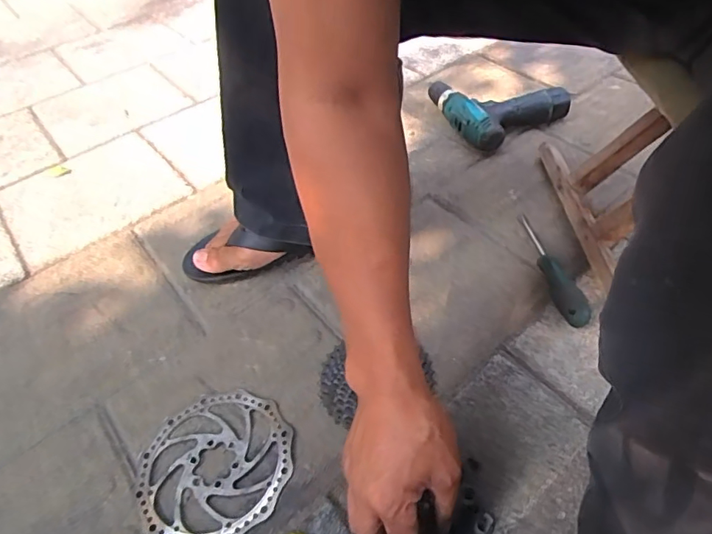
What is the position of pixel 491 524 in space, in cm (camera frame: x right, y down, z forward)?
(12.3, 23.1, 46.0)

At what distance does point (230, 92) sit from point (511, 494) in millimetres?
484

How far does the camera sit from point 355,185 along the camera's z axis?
369 mm

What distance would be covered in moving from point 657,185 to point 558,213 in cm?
50.4

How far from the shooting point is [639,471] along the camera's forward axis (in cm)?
28.7

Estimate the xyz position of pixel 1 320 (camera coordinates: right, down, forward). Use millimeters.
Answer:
(-425, 63, 657)

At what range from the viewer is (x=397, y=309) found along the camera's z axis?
1.303 ft

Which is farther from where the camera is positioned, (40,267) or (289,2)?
(40,267)

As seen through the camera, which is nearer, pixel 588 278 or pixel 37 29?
pixel 588 278

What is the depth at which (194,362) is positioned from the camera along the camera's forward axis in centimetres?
61.4

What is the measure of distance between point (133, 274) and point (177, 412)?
9.05 inches

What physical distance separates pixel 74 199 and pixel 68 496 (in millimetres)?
469

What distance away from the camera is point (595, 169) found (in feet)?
2.219

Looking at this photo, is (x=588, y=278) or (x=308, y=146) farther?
(x=588, y=278)

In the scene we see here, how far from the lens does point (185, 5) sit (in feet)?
4.382

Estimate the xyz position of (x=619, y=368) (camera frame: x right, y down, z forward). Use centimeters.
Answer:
(17.8, 6.8, 33.2)

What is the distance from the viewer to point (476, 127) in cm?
77.4

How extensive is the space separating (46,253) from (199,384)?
1.117ft

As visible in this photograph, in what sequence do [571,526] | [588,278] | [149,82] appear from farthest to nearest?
[149,82]
[588,278]
[571,526]

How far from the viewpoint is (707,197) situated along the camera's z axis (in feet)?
0.637

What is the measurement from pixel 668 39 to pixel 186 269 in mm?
584

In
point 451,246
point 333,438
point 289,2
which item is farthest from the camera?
point 451,246

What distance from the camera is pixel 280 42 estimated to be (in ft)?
1.098
